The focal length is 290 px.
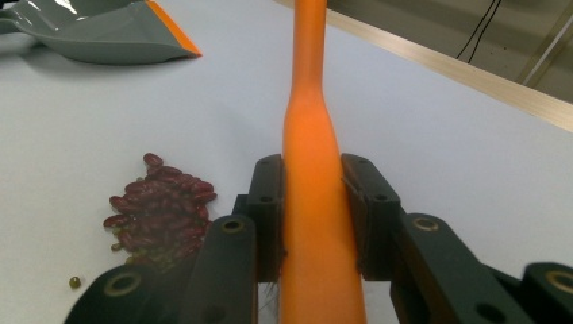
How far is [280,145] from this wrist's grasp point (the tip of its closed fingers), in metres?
0.109

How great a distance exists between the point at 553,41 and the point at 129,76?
1.356m

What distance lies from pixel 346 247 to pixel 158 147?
17.4 cm

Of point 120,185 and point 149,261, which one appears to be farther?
point 120,185

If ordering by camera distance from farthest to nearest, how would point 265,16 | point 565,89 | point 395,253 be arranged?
point 565,89 > point 265,16 > point 395,253

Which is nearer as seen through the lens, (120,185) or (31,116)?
(120,185)

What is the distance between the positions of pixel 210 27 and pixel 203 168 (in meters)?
0.243

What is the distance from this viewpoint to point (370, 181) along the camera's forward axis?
3.29 inches

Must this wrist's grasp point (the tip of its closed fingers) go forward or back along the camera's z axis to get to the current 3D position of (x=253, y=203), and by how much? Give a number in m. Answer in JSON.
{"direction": "back", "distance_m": 0.036}

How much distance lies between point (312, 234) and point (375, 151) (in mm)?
154

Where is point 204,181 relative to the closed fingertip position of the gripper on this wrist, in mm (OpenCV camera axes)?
(-62, 7, 78)

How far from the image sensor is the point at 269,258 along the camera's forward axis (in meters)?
0.077

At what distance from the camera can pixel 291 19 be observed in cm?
39.9

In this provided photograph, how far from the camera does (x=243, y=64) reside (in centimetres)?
30.5

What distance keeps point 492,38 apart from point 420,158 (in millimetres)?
1239

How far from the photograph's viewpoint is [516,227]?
17.8 cm

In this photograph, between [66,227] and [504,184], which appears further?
[504,184]

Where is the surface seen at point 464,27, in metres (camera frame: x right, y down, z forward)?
(0.711, -0.533, 1.162)

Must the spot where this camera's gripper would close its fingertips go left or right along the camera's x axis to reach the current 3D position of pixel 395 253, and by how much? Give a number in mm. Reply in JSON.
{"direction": "right", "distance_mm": 19}

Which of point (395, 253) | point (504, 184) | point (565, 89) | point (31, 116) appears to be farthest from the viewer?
point (565, 89)

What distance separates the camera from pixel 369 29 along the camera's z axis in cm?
44.1

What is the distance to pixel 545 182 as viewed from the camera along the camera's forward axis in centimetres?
20.5

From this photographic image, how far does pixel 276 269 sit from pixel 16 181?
19.7cm

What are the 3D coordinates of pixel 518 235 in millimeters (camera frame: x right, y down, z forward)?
(139, 45, 174)

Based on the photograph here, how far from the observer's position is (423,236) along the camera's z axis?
2.53 inches

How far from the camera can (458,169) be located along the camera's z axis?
211 millimetres

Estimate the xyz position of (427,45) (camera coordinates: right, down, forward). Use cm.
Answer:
(62.8, -51.4, 129.3)
